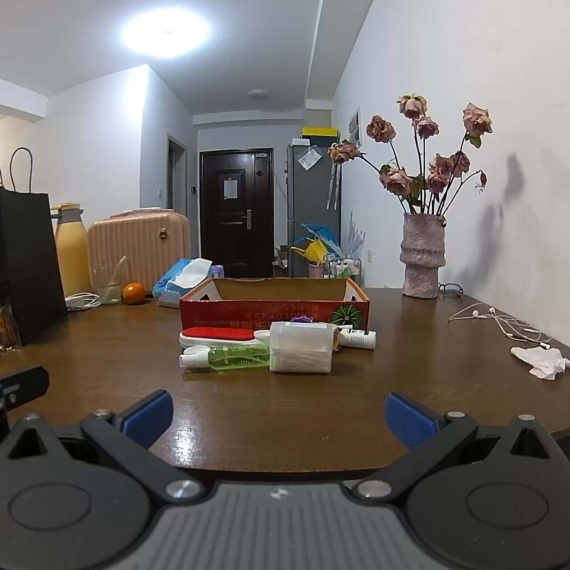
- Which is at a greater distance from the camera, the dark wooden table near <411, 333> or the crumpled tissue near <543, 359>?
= dark wooden table
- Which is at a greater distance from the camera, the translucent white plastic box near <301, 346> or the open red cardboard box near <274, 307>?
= open red cardboard box
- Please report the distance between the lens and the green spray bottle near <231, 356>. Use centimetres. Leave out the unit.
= 44.9
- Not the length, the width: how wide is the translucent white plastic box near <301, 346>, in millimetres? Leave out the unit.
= 86
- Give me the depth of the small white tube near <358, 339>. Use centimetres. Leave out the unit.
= 51.1
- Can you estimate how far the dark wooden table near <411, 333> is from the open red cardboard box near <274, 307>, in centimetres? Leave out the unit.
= 26.9
